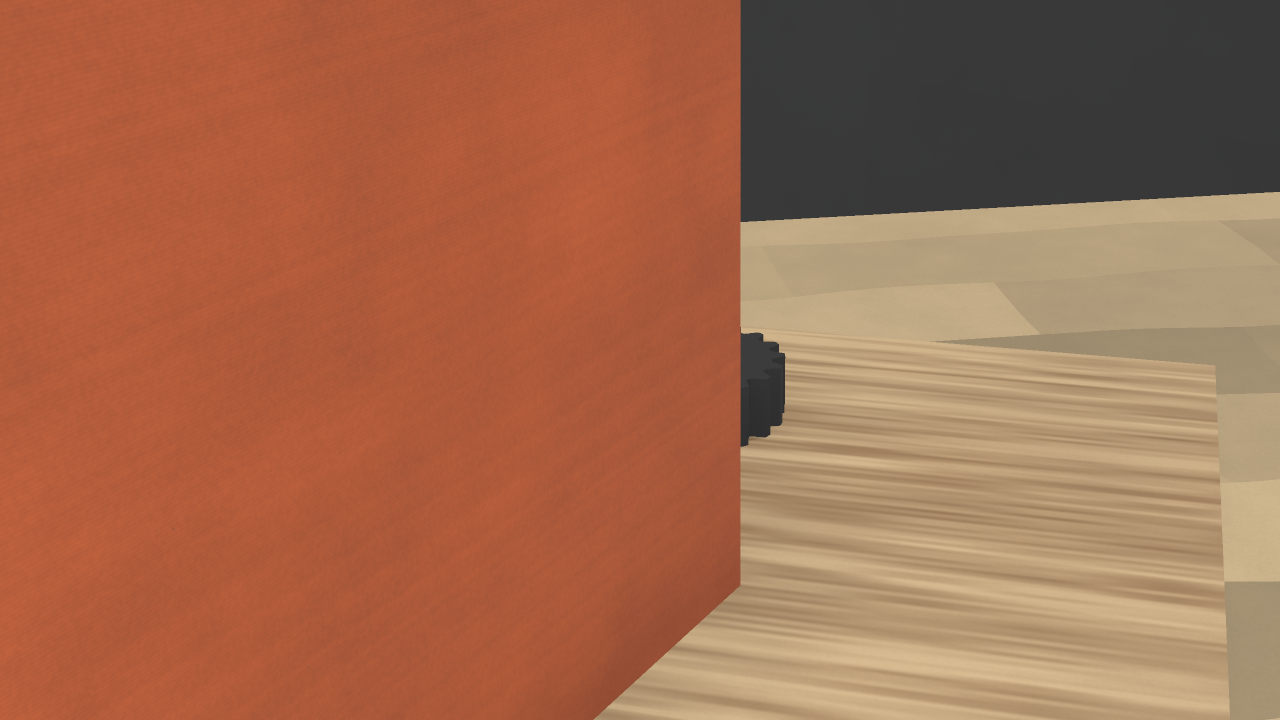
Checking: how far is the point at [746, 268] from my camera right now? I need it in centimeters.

54.9

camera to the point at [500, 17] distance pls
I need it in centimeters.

25.6

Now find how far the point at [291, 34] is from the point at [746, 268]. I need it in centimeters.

34.0

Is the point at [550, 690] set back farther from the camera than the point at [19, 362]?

yes

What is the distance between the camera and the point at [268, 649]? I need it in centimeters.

23.7

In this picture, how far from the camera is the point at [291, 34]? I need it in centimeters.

21.9

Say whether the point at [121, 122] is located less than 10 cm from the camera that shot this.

no

